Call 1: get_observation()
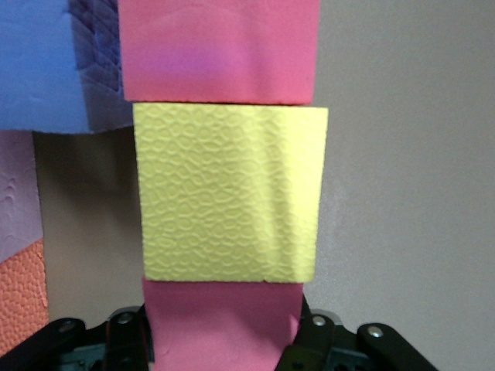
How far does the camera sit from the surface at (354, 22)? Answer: Roughly 142 mm
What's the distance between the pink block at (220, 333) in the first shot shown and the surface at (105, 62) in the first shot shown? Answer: Roughly 104 mm
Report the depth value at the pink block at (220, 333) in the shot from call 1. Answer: Roughly 112 mm
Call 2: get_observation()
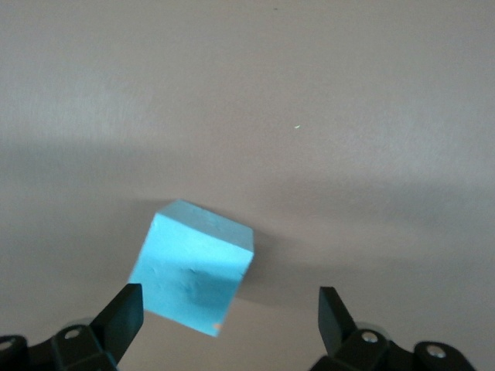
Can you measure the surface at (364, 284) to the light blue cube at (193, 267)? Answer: Roughly 142 mm
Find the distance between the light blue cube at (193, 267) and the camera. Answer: Roughly 177 mm
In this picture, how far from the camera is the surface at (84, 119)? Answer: Roughly 221 mm
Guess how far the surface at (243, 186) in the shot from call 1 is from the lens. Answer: Roughly 96 mm
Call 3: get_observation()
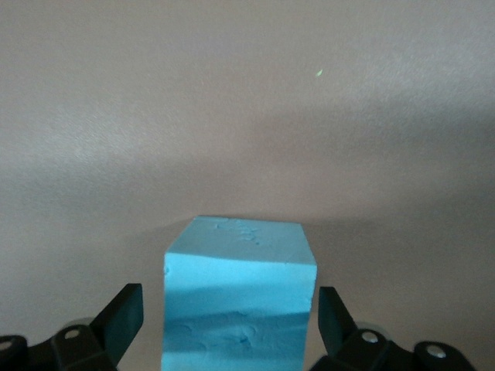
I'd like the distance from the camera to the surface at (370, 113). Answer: Roughly 161 mm
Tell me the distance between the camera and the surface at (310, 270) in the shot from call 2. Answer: Roughly 236 mm
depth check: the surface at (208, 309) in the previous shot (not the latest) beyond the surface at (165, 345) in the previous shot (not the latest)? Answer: No
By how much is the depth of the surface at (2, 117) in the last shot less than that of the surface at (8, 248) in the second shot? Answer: 62 mm
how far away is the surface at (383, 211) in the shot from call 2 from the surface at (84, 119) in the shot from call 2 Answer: Roughly 236 mm
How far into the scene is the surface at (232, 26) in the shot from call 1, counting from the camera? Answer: Roughly 84 mm
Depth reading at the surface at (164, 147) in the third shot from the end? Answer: Roughly 93 mm
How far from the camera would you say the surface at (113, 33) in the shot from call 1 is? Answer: Roughly 103 mm
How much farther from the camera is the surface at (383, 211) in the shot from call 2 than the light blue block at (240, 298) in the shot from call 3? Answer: 109 mm
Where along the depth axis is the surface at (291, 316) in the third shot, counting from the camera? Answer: Roughly 122 mm
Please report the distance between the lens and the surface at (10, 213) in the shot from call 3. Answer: Roughly 181 mm
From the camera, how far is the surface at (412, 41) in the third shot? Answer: Roughly 153 mm
